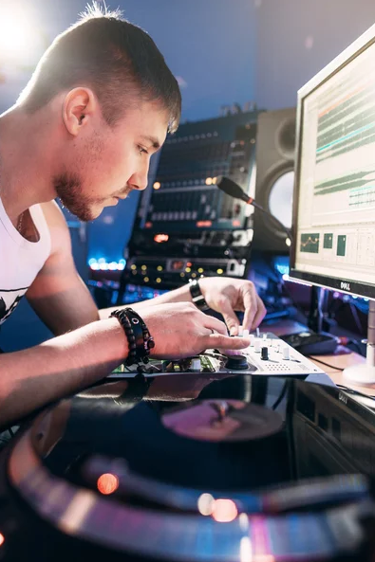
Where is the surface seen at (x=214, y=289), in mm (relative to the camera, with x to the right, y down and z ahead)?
(62, 20, 928)

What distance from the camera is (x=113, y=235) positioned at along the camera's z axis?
2526 millimetres

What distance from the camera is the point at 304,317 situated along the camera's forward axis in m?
1.46

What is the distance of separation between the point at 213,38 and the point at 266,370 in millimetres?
2433

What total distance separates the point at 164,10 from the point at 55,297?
2.06 m

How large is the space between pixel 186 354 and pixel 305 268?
1.37 feet

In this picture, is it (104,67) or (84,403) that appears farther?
(104,67)

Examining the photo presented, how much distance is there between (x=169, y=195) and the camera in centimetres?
162

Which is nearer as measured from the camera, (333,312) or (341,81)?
(341,81)

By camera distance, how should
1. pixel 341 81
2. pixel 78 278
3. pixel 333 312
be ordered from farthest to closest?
pixel 333 312 → pixel 78 278 → pixel 341 81

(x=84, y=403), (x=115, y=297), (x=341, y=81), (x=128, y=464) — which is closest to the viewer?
(x=128, y=464)

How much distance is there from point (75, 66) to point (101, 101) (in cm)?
8

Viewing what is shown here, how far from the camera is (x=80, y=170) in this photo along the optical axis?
799mm

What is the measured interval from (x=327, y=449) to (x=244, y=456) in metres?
0.07

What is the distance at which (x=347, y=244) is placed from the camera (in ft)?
2.25

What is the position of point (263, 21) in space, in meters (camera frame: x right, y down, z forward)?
(0.45, -1.54, 2.37)

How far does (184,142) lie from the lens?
1656 millimetres

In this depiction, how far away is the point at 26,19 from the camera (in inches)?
88.6

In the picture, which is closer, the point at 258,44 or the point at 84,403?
the point at 84,403

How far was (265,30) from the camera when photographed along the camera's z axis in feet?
7.77

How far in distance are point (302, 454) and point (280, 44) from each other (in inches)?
97.3

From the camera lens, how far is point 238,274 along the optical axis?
1.30 meters

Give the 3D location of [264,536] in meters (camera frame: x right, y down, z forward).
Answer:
(0.04, 0.13, 0.21)
